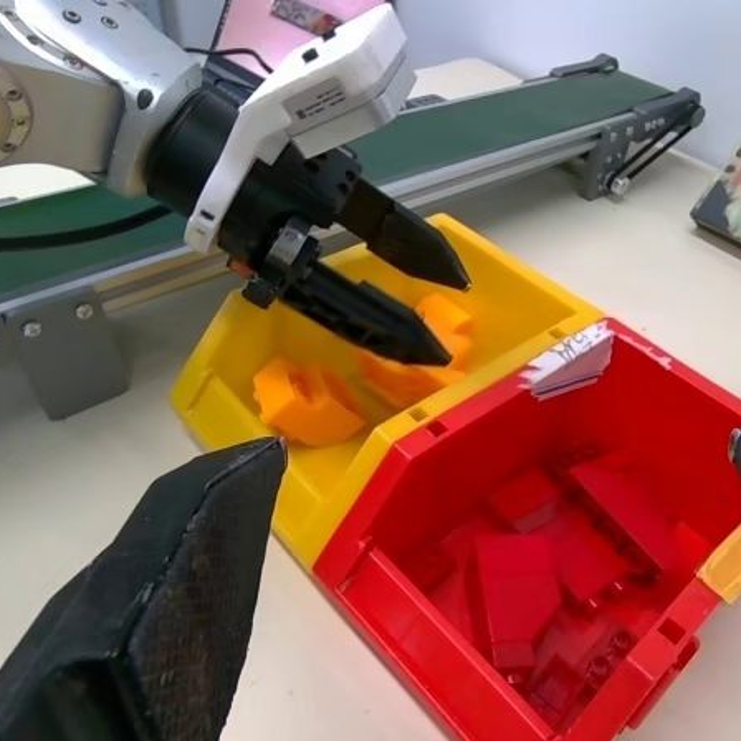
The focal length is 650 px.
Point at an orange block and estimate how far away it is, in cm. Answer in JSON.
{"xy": [306, 406], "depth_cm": 31.1}
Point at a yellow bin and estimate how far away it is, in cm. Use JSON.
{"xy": [523, 313], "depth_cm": 34.3}
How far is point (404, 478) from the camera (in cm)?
23.6
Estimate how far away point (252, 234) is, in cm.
24.2
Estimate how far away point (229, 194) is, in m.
0.228
